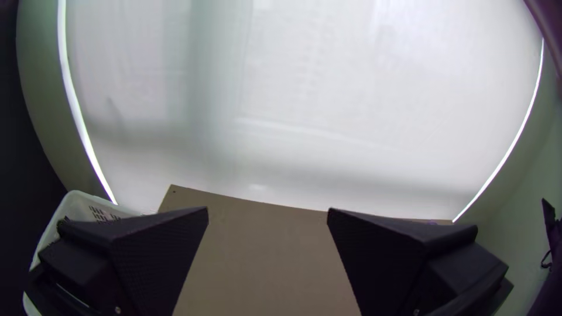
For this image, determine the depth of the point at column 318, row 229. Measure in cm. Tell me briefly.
The camera sees the point at column 318, row 229 at a depth of 55.9 centimetres.

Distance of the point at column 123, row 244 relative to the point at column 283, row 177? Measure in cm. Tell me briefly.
The point at column 283, row 177 and the point at column 123, row 244 are 58.1 centimetres apart.

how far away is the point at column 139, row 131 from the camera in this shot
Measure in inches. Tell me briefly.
In this image, the depth of the point at column 139, row 131 is roughly 20.7 inches.

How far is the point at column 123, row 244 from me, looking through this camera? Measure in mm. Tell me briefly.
In camera coordinates, the point at column 123, row 244 has a depth of 44 millimetres.

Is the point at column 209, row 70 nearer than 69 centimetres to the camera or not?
yes

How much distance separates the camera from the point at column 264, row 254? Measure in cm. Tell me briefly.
The point at column 264, row 254 sits 48.1 centimetres from the camera.

